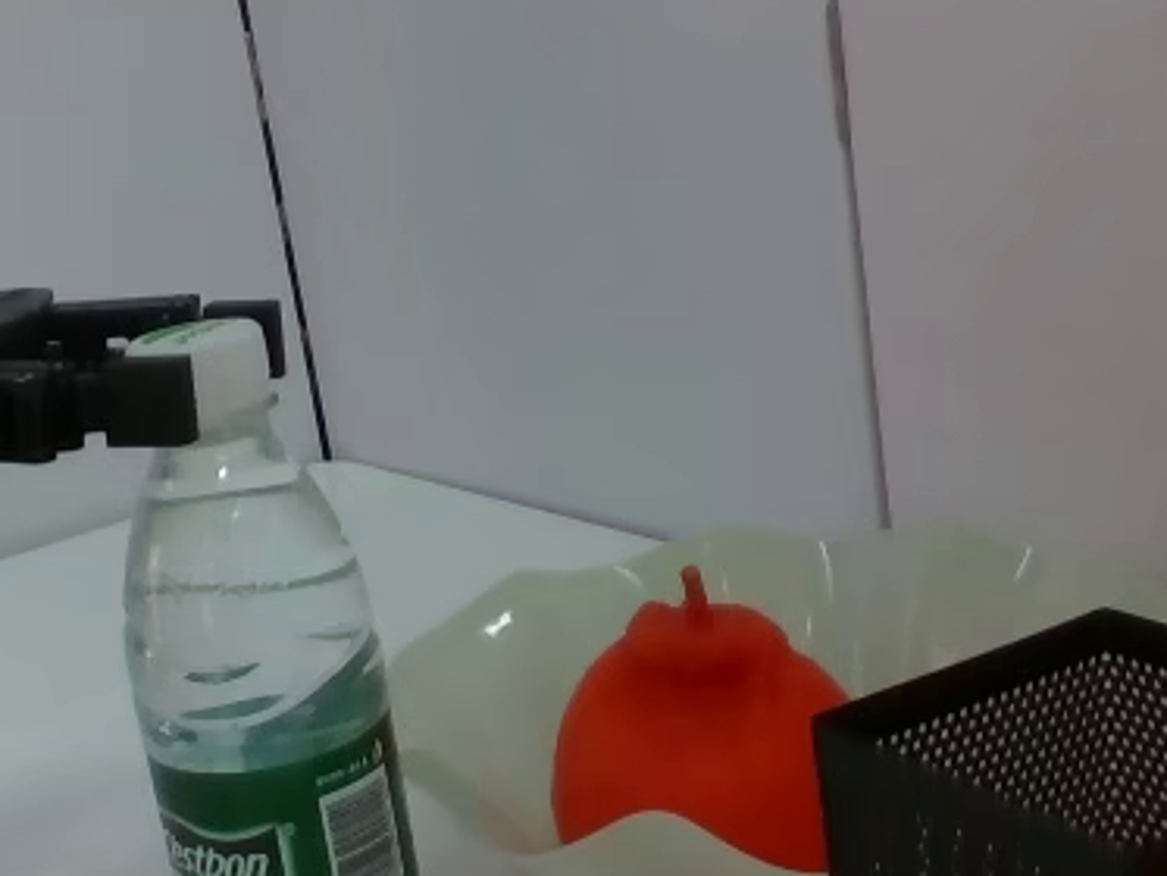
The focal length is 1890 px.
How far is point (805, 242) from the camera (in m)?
0.667
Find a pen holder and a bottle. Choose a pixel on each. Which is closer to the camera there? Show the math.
Pen holder: at (1018, 874), depth ≈ 29.4 cm
Bottle: at (261, 692), depth ≈ 42.5 cm
Compare the depths: 29.4 < 42.5
Answer: pen holder
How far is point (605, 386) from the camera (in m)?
0.794
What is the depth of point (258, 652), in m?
0.424
